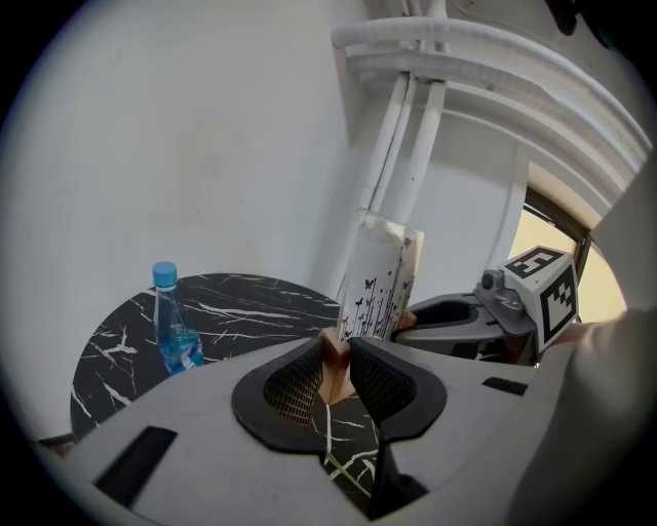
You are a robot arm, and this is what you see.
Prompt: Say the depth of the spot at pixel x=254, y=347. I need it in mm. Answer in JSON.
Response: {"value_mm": 315}

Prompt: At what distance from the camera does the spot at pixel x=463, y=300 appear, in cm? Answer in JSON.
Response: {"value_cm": 14.4}

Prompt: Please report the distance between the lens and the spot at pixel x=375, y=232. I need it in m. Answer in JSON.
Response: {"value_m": 0.099}

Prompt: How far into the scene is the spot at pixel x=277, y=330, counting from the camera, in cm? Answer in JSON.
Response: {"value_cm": 39.4}

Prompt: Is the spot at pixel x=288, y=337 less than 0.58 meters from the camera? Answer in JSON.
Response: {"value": true}

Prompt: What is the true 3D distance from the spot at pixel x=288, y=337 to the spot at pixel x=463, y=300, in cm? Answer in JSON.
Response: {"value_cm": 39.1}

